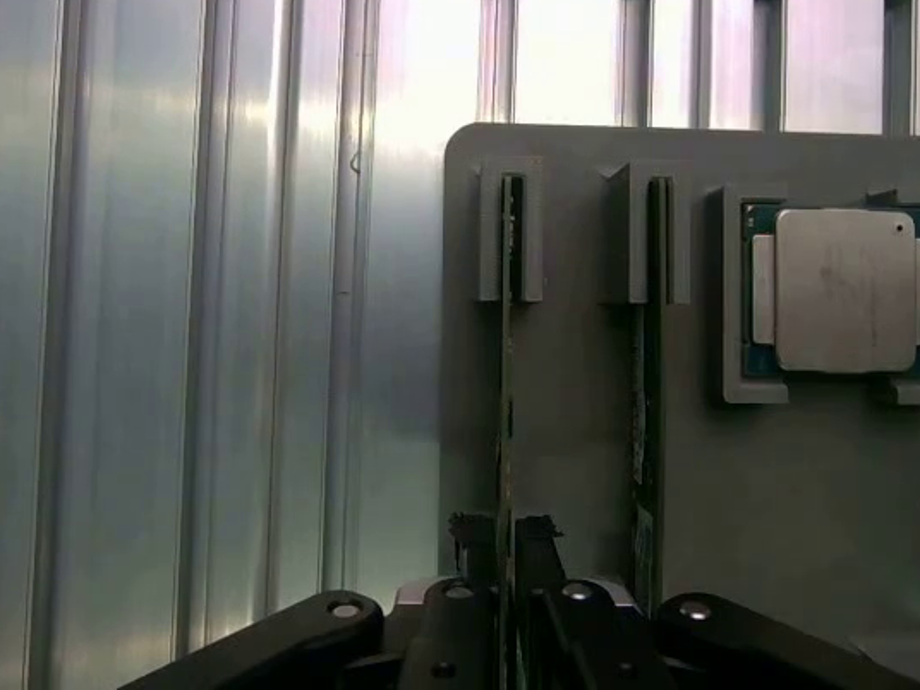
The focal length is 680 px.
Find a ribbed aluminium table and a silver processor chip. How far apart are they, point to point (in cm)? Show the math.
Ribbed aluminium table: at (148, 296), depth ≈ 18.8 cm
Silver processor chip: at (843, 290), depth ≈ 17.5 cm
Gap in the image plane ≈ 18.7 cm
Depth gap = 18.8 - 17.5 = 1.3 cm
Straight-line distance = √(gap in the image plane² + depth gap²) = √(18.7² + 1.3²) = 18.7 cm
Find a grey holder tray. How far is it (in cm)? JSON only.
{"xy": [586, 433], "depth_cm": 18.3}
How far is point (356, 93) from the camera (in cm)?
19.4
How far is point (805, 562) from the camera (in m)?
0.186
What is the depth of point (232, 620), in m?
0.186
